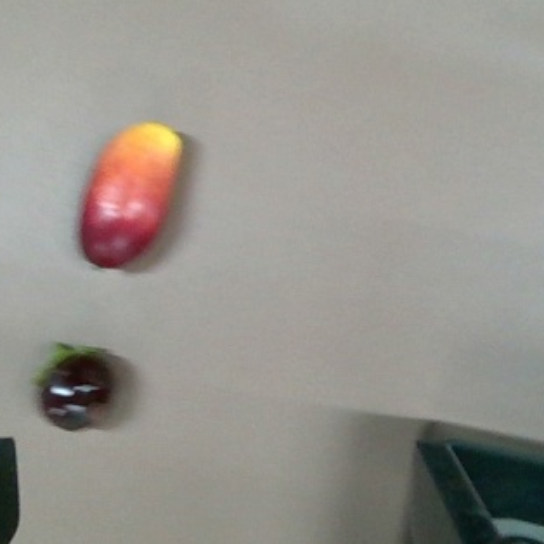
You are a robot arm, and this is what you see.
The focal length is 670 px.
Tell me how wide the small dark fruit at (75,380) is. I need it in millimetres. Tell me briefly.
In reality, the small dark fruit at (75,380) is 59 mm wide.
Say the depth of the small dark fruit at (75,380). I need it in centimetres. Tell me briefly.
The small dark fruit at (75,380) appears at a camera distance of 50.7 cm.
